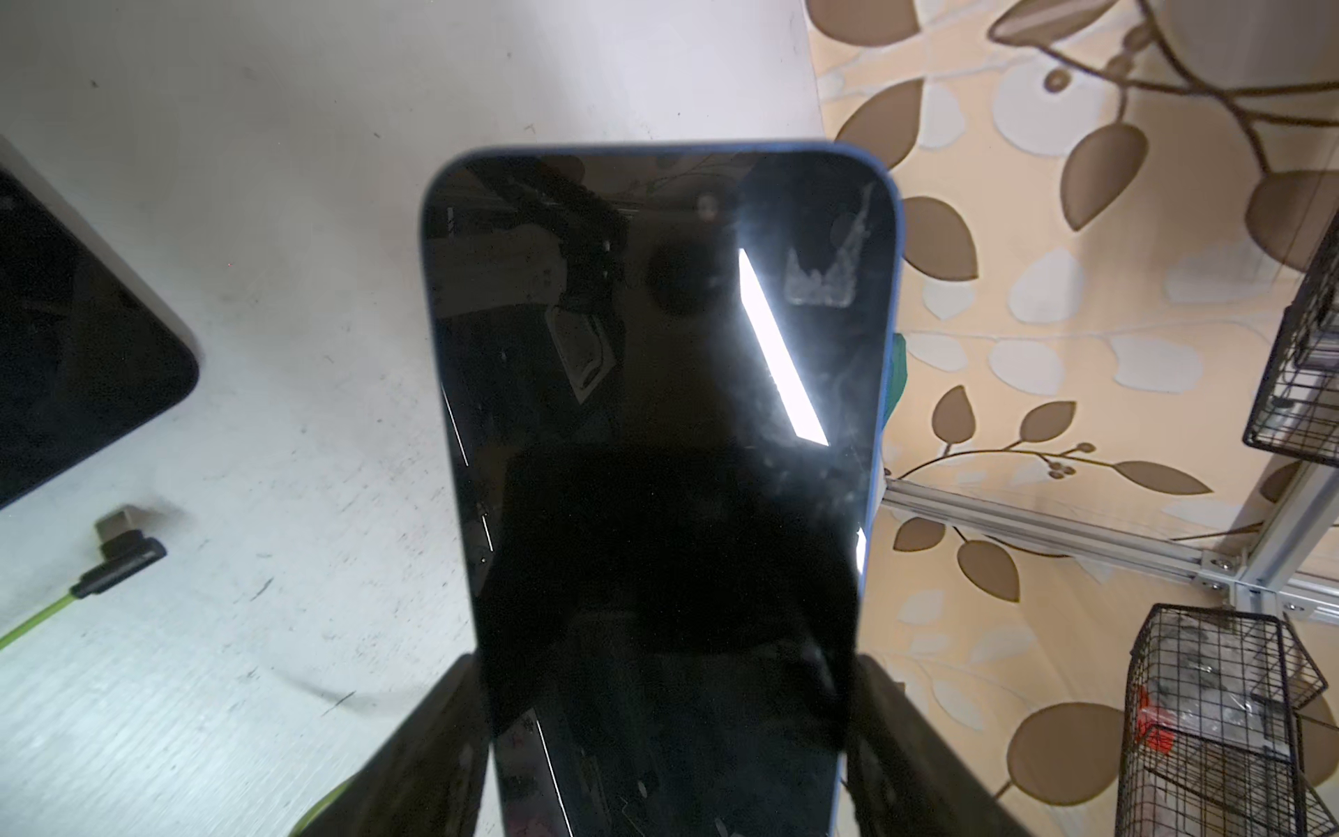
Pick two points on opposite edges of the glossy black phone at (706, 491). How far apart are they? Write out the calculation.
Physical size ≈ 7.7 cm
Edge pixels: (456, 495), (881, 489)
Size in pixels = sqrt((881 - 456)^2 + (495 - 489)^2) = 425 px
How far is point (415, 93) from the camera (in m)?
0.192
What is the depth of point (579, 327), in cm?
7.8
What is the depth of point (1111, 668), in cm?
56.5
